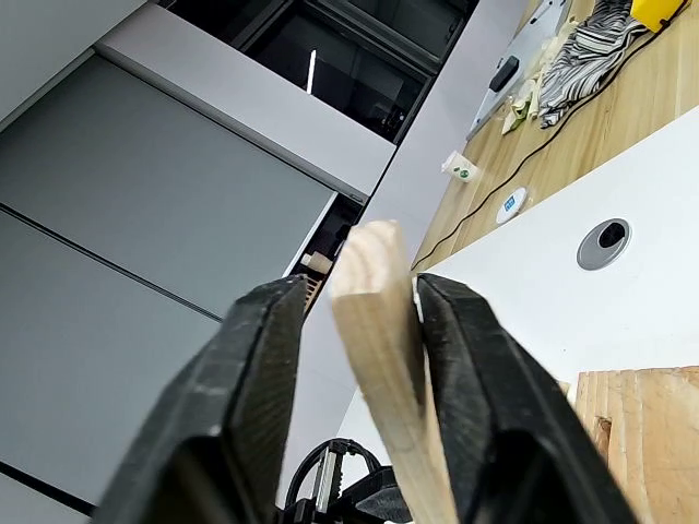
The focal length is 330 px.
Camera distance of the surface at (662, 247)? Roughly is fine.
27 centimetres.

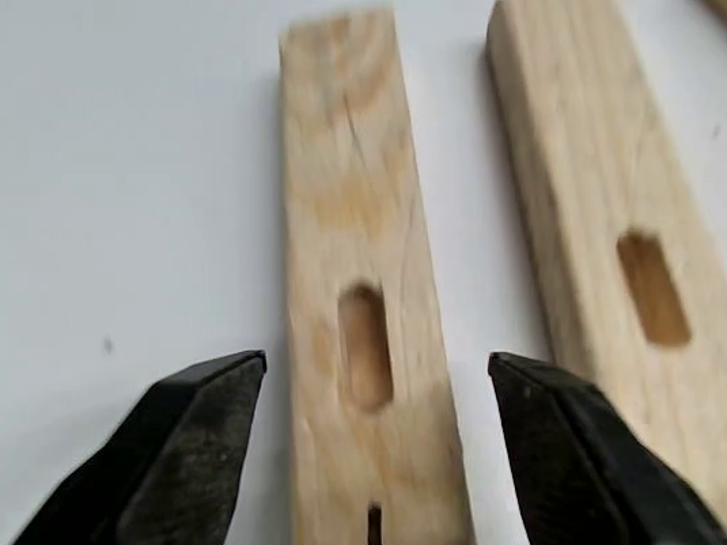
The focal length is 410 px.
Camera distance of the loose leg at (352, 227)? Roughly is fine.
11 centimetres.

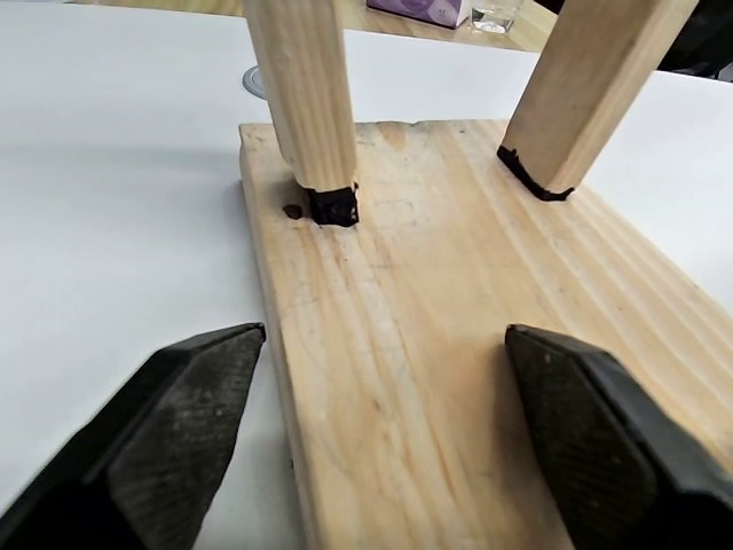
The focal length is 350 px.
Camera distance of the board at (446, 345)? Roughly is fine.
10 centimetres.

